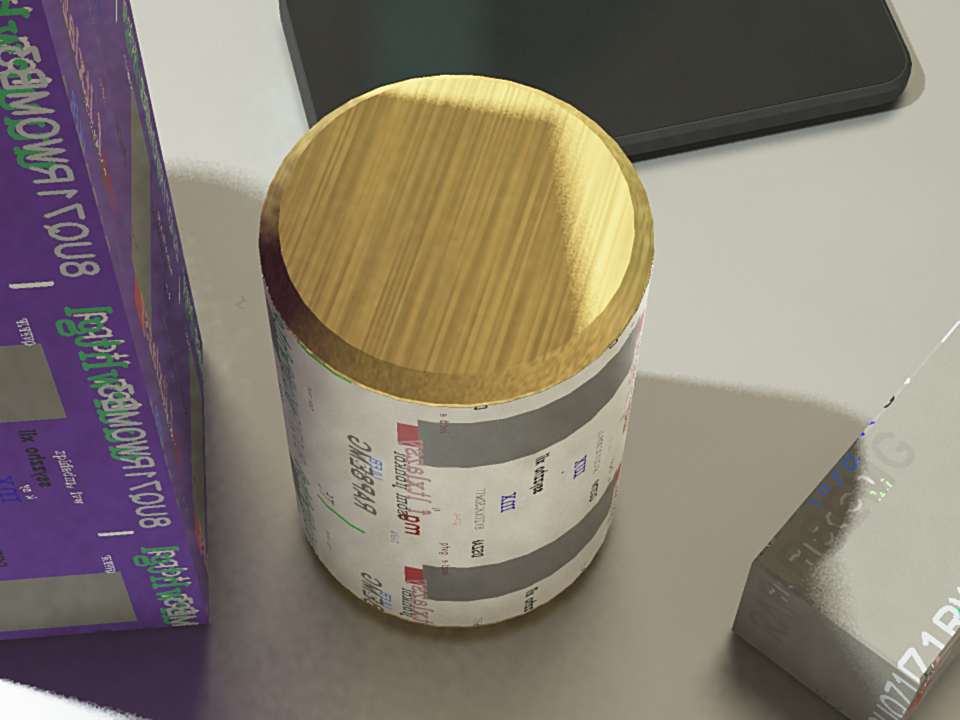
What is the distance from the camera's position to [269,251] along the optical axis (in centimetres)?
37.2

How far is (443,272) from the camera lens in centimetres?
36.7

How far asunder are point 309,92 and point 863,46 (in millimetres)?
144

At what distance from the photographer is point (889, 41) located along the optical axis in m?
0.526

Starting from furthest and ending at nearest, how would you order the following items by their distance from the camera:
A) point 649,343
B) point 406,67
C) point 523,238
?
point 406,67
point 649,343
point 523,238

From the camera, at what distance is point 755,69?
1.708ft

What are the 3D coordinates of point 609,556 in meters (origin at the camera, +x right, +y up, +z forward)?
(0.030, -0.045, 0.460)

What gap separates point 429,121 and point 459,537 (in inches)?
3.31

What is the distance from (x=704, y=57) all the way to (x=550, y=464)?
172 millimetres

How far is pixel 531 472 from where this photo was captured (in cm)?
38.7

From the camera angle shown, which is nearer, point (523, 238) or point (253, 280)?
point (523, 238)

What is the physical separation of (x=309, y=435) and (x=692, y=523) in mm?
108

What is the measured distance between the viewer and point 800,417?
0.478m

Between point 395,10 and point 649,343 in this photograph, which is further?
point 395,10

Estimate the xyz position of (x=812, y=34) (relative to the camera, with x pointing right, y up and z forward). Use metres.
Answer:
(0.087, 0.085, 0.527)

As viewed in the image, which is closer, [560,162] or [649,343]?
[560,162]

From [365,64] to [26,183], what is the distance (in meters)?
0.227

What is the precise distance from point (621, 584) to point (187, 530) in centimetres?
10.2

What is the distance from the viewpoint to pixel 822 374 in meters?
0.484

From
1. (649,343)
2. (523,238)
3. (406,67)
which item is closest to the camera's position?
(523,238)

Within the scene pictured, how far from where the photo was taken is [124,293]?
33.5cm

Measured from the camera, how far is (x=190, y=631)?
1.474 feet

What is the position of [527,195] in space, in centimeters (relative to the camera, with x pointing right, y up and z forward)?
(0.9, 3.1, 37.6)
